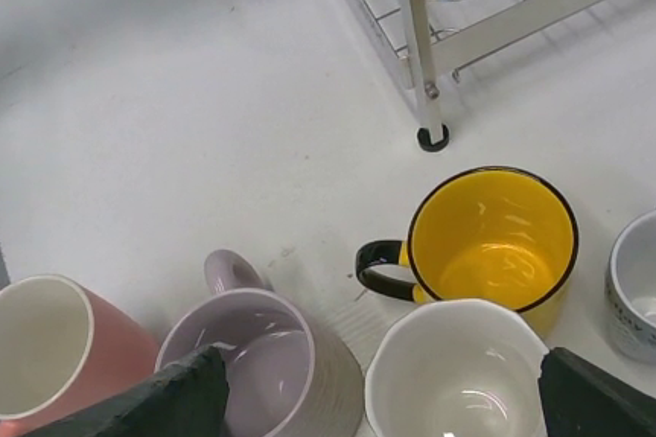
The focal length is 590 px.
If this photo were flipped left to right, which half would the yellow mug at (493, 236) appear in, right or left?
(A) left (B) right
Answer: A
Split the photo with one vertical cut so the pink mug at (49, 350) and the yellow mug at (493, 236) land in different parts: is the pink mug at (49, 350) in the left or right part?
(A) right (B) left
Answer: B
